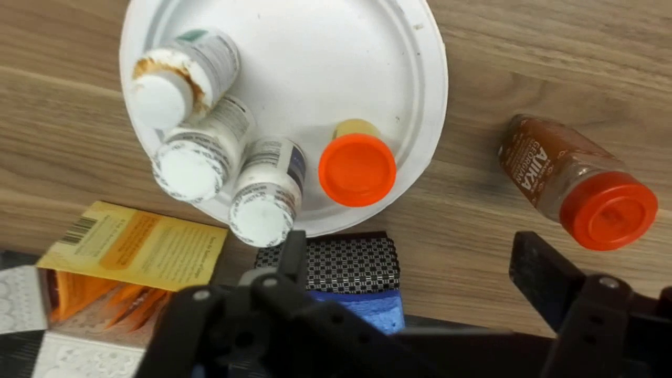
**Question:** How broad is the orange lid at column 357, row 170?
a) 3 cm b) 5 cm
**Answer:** b) 5 cm

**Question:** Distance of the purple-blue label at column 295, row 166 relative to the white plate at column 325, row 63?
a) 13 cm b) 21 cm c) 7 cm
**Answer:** c) 7 cm

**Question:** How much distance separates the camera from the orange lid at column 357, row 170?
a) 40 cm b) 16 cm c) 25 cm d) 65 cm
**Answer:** c) 25 cm

